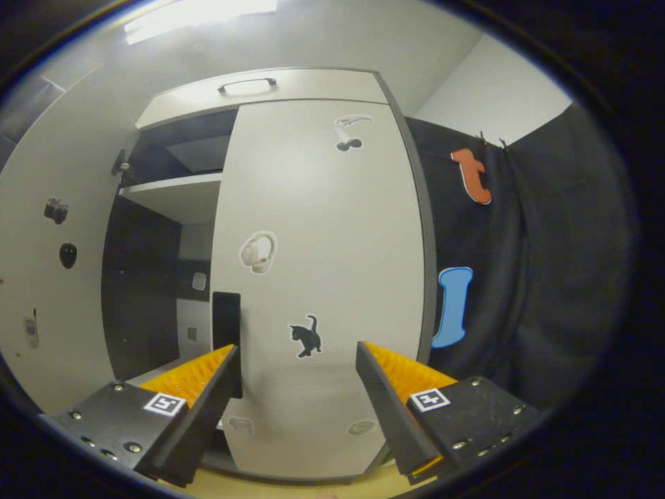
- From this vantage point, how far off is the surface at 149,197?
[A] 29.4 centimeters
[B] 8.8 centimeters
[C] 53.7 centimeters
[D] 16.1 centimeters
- [A]
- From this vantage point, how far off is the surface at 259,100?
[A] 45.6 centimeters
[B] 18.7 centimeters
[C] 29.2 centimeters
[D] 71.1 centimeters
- [C]
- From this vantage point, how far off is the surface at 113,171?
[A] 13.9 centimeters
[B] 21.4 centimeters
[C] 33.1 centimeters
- [B]
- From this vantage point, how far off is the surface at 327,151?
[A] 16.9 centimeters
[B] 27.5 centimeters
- [B]
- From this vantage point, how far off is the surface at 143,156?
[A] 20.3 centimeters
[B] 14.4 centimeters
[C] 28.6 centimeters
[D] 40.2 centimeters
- [C]
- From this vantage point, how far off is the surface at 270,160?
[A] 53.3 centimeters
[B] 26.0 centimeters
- [B]
